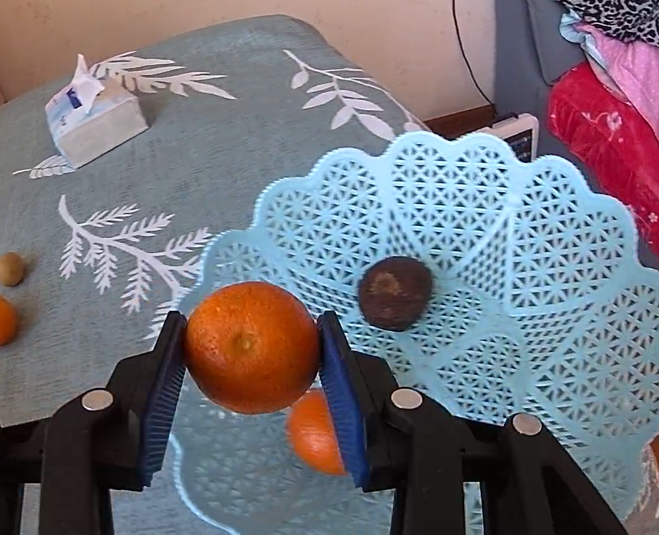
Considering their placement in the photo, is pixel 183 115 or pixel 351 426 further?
pixel 183 115

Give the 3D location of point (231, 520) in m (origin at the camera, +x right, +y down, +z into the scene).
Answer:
(-0.029, 0.091, 0.122)

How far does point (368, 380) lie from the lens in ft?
0.30

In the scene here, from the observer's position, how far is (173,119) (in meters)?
0.37

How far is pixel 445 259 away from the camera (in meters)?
0.22

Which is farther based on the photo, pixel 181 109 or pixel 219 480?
pixel 181 109

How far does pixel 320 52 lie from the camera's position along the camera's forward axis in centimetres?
43.6

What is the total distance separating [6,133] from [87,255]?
0.34 m

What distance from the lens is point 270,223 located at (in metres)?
0.21

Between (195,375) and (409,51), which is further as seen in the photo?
(409,51)

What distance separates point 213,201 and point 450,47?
1.34m

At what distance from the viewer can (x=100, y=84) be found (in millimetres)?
319

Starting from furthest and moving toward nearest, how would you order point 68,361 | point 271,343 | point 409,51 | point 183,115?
point 409,51, point 183,115, point 68,361, point 271,343

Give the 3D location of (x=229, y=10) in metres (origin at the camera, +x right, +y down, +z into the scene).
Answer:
(-0.258, -0.727, 0.968)

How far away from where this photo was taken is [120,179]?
1.053ft

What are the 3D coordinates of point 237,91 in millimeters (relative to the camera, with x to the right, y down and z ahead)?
(-92, -185, 395)

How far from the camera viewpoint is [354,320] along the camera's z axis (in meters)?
0.21

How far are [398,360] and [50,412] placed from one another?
19.8cm

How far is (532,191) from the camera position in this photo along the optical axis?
0.19 meters

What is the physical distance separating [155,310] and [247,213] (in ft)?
0.30

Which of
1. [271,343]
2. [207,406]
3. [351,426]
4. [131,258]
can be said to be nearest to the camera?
[351,426]

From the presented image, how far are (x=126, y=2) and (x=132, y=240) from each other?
0.99 metres

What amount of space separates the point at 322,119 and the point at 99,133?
21.7 cm
